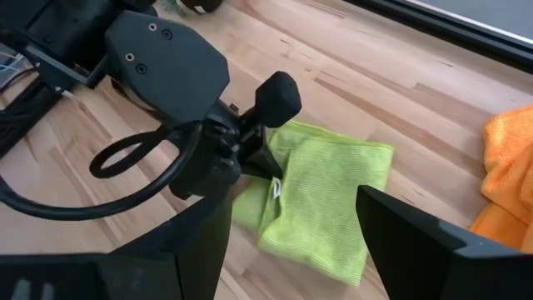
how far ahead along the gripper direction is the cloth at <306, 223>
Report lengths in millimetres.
170
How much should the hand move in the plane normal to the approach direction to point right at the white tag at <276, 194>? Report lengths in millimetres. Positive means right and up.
-5, -111
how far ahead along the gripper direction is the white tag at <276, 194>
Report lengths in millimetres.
195
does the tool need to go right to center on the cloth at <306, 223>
Yes
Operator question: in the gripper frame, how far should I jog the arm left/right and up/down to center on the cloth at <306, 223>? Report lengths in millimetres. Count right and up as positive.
29, -136
